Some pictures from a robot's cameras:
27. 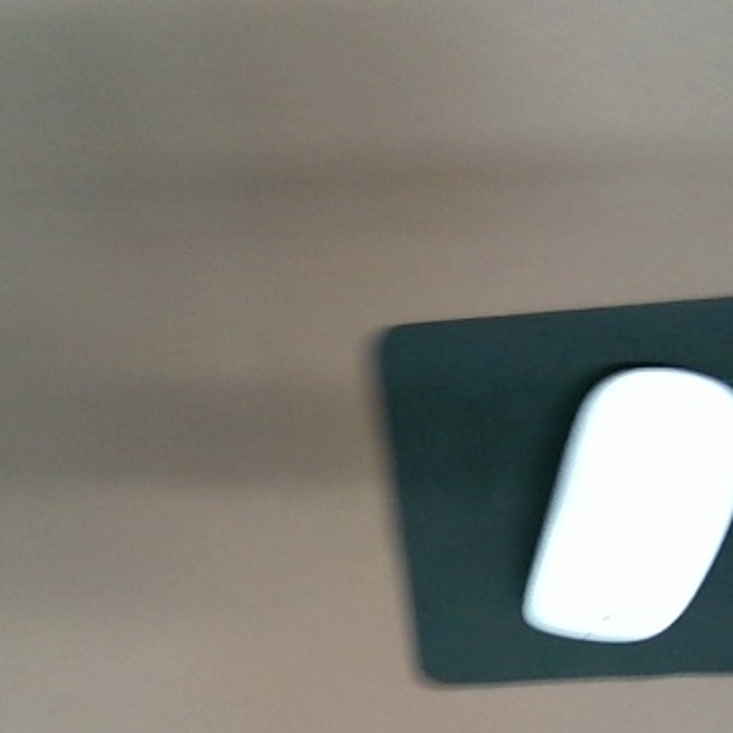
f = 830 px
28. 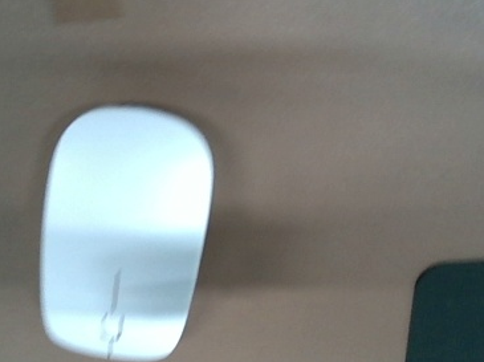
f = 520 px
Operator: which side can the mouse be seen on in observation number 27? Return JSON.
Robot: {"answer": "right"}
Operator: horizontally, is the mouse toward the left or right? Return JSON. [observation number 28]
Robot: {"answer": "left"}
